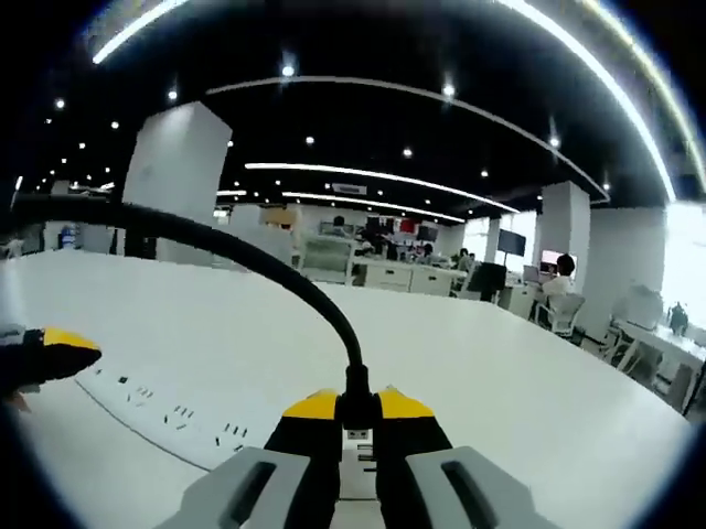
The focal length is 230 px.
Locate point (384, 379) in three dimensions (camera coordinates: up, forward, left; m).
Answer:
(-0.106, 0.233, -0.031)

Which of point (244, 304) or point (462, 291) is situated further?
point (462, 291)

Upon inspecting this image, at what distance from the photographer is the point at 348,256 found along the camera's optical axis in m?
2.005

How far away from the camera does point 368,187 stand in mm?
5065

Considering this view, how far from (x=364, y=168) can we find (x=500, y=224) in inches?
155.37

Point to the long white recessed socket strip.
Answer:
(166, 413)

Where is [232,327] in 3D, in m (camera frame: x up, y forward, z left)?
(-0.068, 0.298, 0.176)

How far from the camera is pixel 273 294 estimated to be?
52.5 cm

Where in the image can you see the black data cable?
(254, 256)

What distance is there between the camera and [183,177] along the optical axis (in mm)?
2006

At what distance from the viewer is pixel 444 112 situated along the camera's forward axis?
250.3 centimetres

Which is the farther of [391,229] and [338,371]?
[391,229]

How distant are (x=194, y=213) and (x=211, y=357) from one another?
10.068 ft

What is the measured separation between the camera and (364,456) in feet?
0.403

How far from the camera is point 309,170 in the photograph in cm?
475.9

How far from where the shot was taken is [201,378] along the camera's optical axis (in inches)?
6.65

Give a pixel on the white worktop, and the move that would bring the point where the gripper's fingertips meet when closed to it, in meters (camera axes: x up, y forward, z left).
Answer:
(496, 364), offset (-0.068, 0.155, -0.197)

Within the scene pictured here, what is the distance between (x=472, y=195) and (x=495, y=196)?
2.423ft

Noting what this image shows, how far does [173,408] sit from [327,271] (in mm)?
1974
